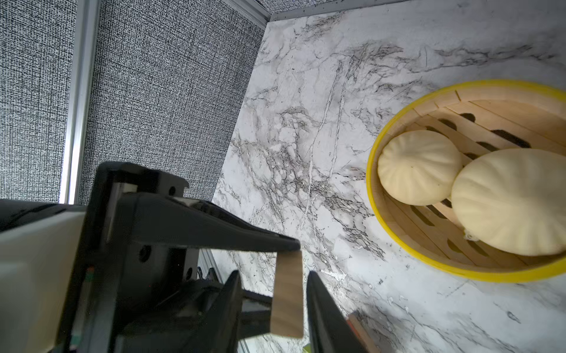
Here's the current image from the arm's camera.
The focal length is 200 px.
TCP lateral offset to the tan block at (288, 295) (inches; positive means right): +0.3
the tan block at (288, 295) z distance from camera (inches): 3.5
